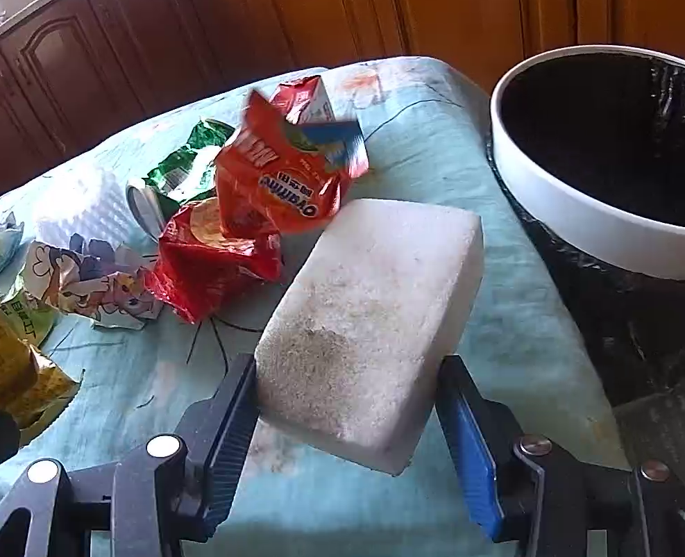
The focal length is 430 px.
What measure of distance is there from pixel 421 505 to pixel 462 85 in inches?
12.70

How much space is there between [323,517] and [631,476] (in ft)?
0.310

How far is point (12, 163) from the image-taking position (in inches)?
43.29

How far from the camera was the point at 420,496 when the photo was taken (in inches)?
4.75

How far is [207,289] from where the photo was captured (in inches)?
6.70

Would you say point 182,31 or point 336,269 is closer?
point 336,269

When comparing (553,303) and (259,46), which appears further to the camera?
(259,46)

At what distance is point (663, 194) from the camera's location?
0.260 m

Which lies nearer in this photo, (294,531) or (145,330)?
(294,531)

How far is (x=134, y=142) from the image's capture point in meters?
0.389

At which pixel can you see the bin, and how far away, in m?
(647, 221), 0.135 m

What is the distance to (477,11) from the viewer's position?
0.621 meters

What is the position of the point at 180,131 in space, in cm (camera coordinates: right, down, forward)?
(-15.2, -13.5, 36.2)

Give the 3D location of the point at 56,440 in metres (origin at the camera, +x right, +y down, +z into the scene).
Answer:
(-0.145, 0.085, 0.172)

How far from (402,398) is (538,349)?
71 mm

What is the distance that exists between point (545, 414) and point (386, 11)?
2.863ft

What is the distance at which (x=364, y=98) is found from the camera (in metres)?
0.301

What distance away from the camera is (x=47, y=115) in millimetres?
1114
